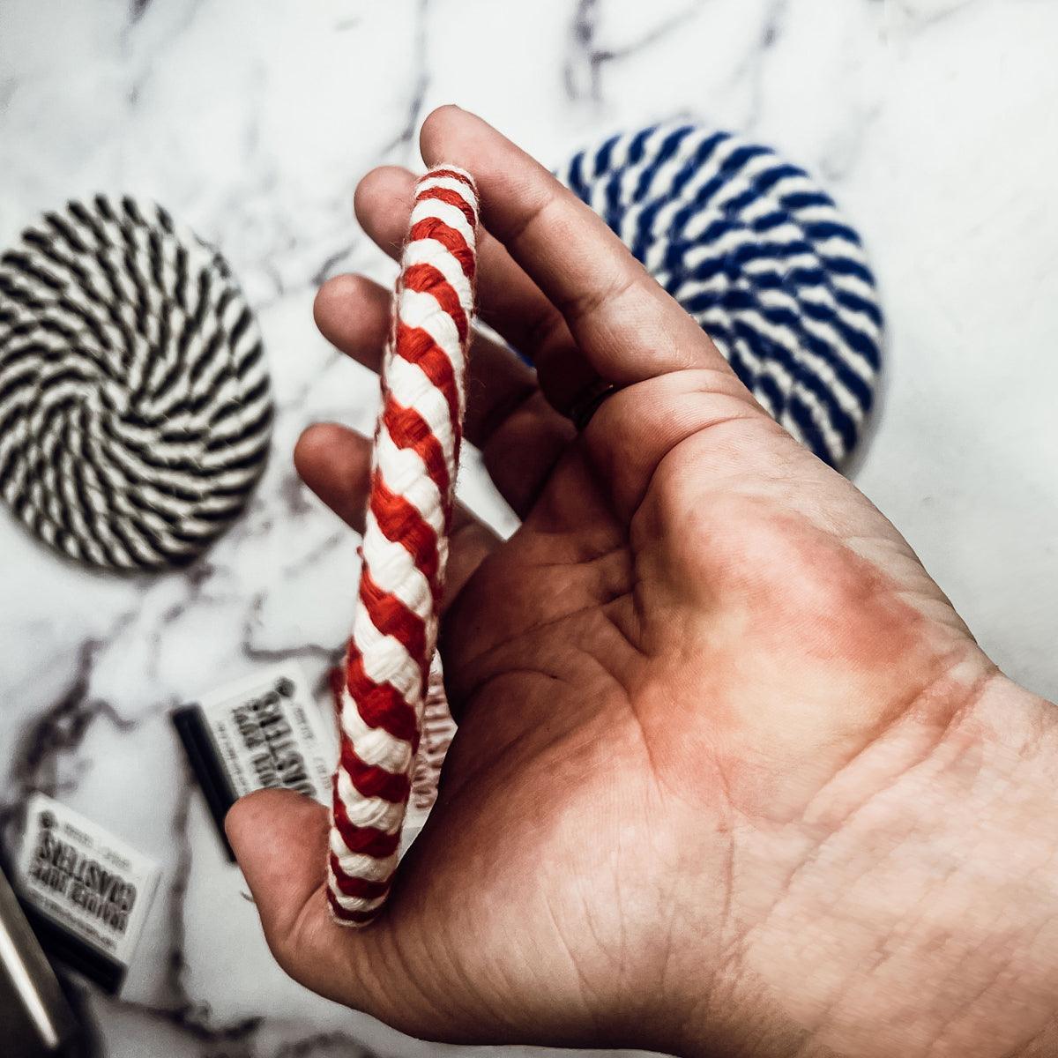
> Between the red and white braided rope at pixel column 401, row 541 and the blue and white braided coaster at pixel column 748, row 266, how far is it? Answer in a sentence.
The real-world distance between the blue and white braided coaster at pixel column 748, row 266 and the red and white braided rope at pixel column 401, row 541 is approximately 15.1 cm.
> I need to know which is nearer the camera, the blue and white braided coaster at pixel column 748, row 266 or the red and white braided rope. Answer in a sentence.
From the camera's viewpoint, the closer of the blue and white braided coaster at pixel column 748, row 266 and the red and white braided rope is the red and white braided rope.
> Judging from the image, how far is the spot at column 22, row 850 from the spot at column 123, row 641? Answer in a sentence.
The Euclidean distance from the spot at column 22, row 850 to the spot at column 123, row 641 measures 6.5 cm.
